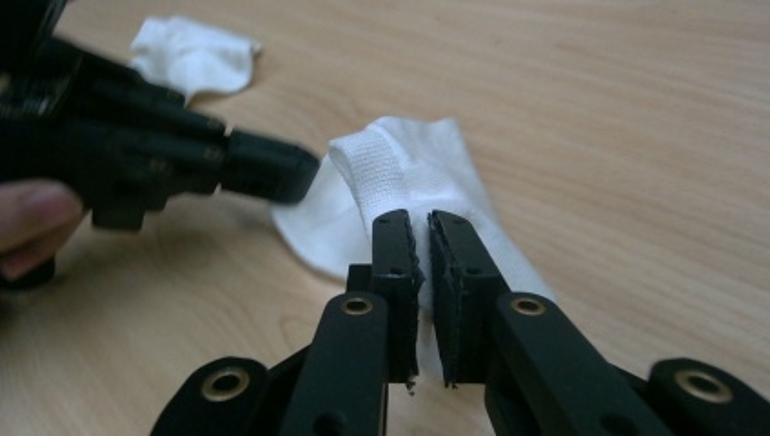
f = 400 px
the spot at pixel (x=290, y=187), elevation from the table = 20 mm
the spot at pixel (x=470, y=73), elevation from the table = 0 mm
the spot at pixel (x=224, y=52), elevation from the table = 17 mm
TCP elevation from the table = 49 mm
